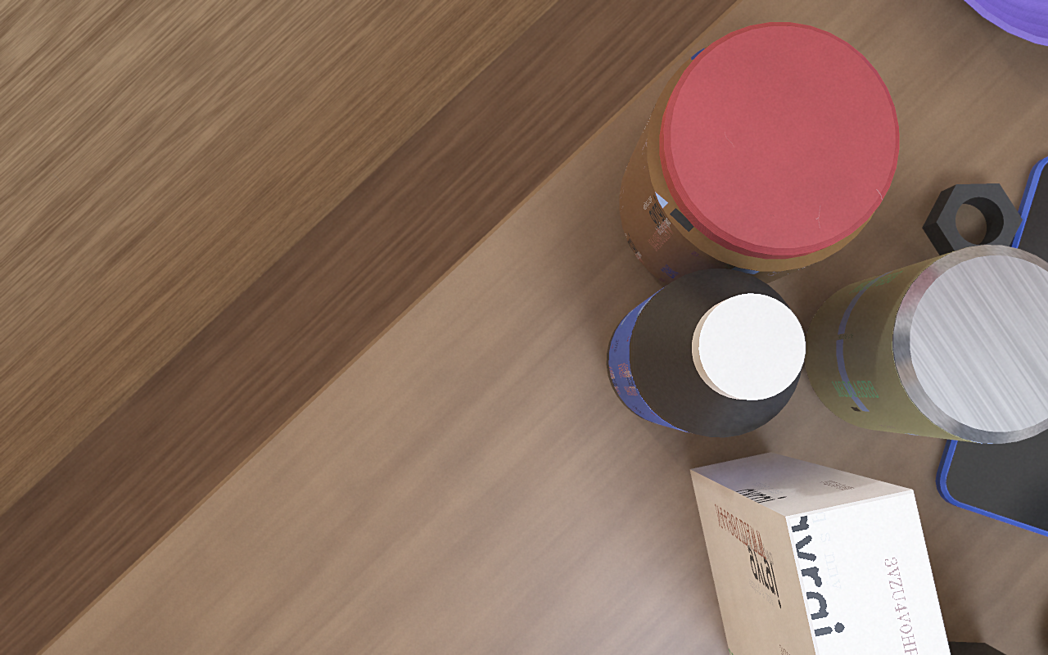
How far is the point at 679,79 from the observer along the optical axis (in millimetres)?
349

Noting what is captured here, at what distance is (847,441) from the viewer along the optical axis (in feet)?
1.550

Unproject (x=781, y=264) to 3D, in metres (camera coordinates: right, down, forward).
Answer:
(0.086, -0.021, 0.362)

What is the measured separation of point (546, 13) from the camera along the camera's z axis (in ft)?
4.454

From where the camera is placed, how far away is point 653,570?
0.469m

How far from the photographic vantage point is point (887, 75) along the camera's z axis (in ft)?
1.580

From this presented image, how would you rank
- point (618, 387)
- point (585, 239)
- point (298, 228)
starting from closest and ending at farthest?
point (618, 387)
point (585, 239)
point (298, 228)

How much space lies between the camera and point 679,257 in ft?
1.308

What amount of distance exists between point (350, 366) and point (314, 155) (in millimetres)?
690

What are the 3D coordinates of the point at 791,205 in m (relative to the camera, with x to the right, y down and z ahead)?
(0.086, -0.039, 0.345)

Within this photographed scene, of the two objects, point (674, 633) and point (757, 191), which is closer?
point (757, 191)

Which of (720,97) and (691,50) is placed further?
(691,50)

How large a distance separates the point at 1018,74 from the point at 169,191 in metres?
0.673

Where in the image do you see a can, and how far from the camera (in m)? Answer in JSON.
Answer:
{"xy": [939, 348], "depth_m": 0.353}

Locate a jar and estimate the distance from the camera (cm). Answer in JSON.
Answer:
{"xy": [760, 155], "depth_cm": 34.6}

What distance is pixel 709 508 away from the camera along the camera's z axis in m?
0.438

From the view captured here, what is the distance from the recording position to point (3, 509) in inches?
51.51

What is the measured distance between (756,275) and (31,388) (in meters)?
0.868

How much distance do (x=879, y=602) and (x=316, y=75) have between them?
769 mm
